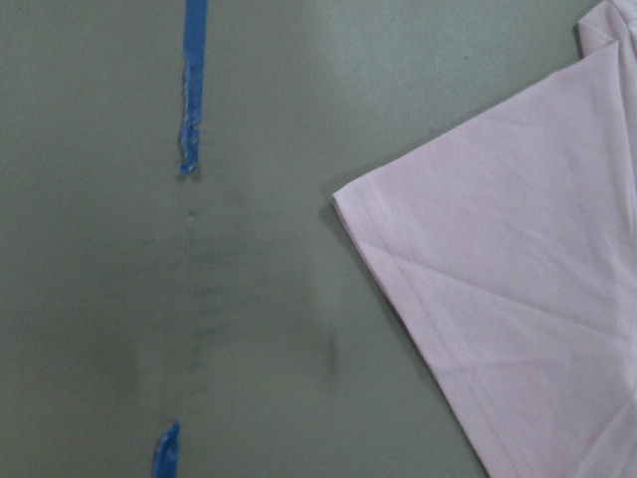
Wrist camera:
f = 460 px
> Tell me the distance from the camera to point 411,49. Measure in millimetres. Roughly is fine.
223
> What's the camera's distance to point 578,416? Measure in millimetres. Roughly is fine.
220
> At what distance from the camera does point 95,132 appear? Measure in millimetres. Roughly is fine.
194
> quick q: point 153,33 under 500 mm from the cam? Reply YES or NO.
YES
